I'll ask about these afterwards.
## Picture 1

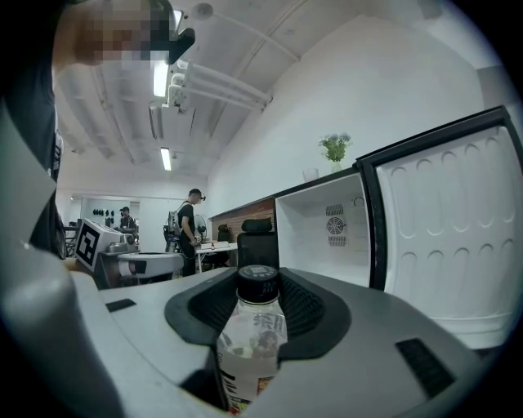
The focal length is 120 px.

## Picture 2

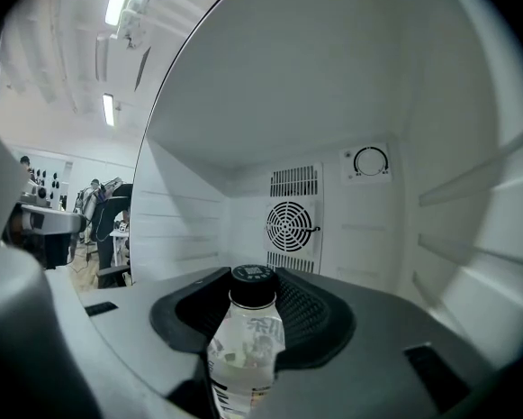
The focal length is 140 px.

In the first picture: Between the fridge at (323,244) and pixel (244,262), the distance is 1.0 metres.
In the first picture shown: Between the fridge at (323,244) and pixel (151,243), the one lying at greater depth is pixel (151,243).
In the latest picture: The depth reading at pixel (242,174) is 0.3 metres.
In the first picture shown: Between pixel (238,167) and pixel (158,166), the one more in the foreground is pixel (238,167).
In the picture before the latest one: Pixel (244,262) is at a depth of 1.3 metres.
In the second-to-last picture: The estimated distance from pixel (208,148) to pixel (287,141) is 2.7 metres.
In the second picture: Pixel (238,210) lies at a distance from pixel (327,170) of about 0.2 metres.
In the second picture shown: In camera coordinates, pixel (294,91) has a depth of 0.1 metres.
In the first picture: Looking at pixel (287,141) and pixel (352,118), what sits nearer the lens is pixel (352,118).
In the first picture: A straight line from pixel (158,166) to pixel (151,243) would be 3.0 metres long.
